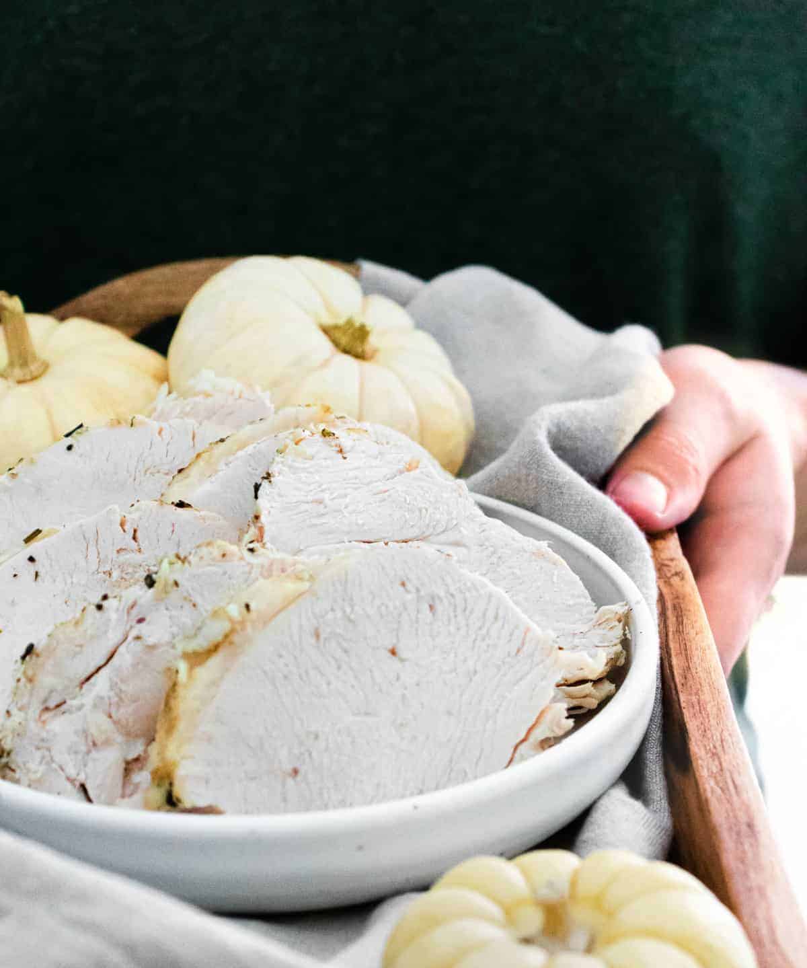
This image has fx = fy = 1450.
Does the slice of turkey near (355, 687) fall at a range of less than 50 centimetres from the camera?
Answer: yes
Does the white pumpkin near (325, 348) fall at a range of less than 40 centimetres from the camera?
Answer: no
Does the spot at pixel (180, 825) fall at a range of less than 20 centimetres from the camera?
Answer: no
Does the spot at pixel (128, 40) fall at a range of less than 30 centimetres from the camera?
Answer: no
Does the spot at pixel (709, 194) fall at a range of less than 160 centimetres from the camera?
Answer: yes
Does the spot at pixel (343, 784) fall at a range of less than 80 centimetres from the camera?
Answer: yes
